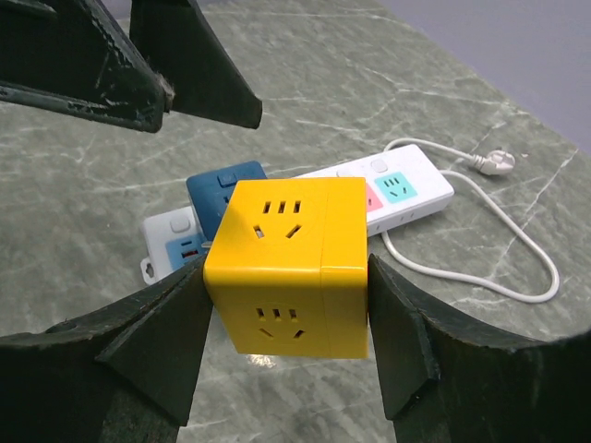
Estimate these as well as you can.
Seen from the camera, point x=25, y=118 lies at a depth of 40.6cm.
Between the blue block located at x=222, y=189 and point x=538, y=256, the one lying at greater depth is point x=538, y=256.
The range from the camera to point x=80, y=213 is 34.6cm.
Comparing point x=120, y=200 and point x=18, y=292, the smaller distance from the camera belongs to point x=18, y=292.
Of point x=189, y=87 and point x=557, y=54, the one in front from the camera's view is point x=189, y=87.
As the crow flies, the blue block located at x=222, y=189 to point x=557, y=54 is 51.0cm.
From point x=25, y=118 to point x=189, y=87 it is 34.1cm.
